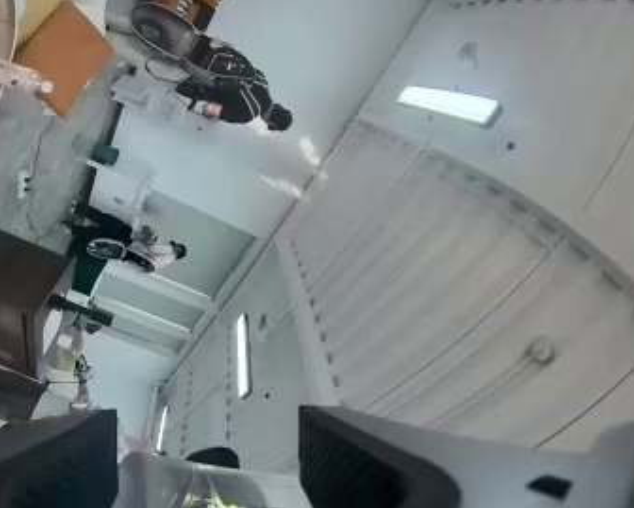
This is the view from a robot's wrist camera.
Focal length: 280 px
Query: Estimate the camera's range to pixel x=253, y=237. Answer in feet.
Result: roughly 14.3 feet
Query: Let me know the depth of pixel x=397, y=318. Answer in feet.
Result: roughly 7.3 feet
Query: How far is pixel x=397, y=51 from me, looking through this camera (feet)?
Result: roughly 11.2 feet
